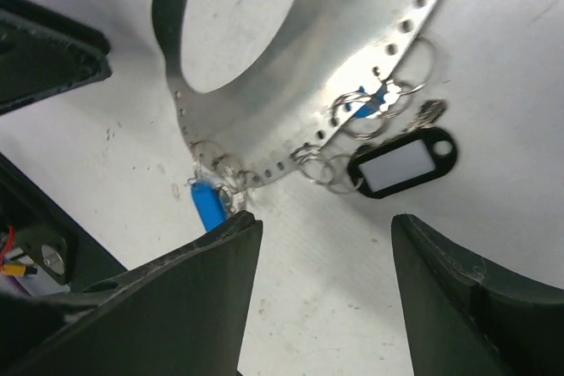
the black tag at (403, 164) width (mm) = 22
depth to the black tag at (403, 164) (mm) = 155
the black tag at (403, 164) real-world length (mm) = 48
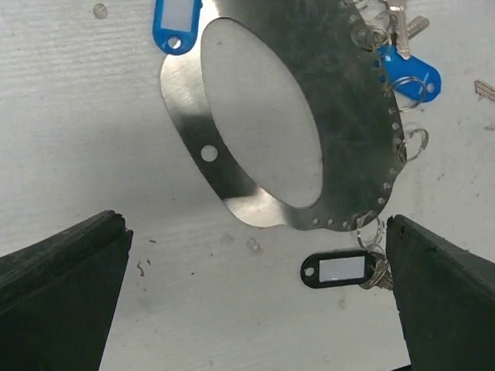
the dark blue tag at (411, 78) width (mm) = 24
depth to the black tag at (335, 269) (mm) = 266
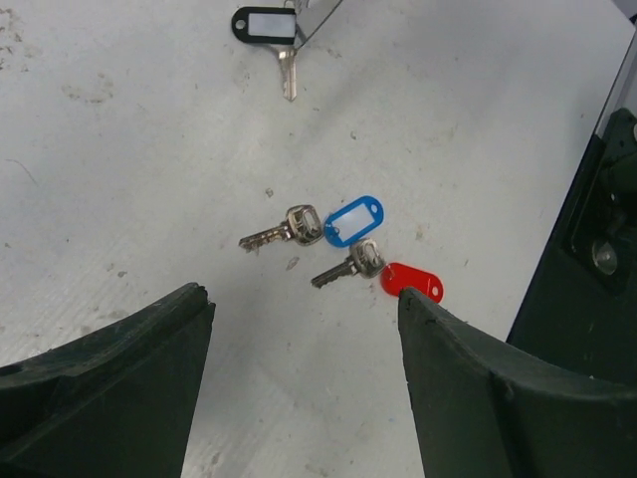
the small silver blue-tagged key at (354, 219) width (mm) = 22
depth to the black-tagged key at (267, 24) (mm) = 267
